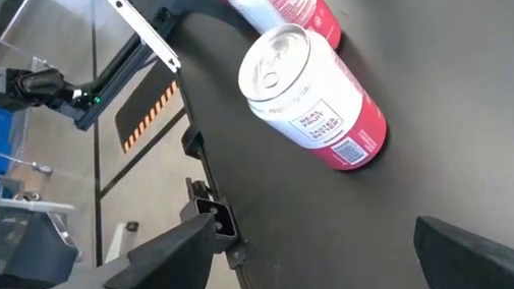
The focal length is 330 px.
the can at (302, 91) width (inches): 2.4
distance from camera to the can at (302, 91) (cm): 19.6
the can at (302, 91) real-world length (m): 0.127
